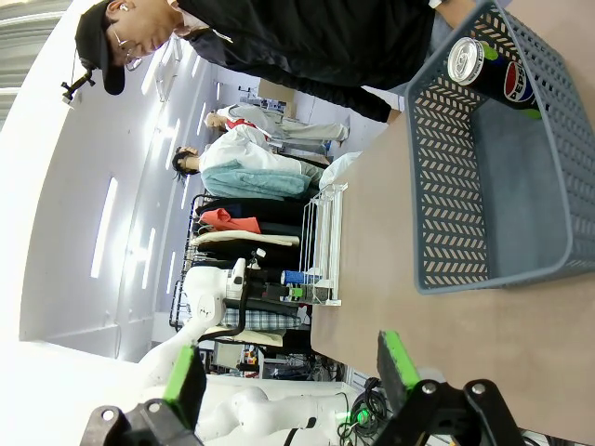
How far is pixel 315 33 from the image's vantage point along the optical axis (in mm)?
616

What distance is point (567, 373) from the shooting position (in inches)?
9.46

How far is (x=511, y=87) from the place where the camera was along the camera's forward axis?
282mm

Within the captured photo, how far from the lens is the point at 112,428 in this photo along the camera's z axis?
7.7 cm

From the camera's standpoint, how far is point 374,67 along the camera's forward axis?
67.5 centimetres

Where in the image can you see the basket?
(484, 269)

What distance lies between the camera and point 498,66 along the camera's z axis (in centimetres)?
27.1
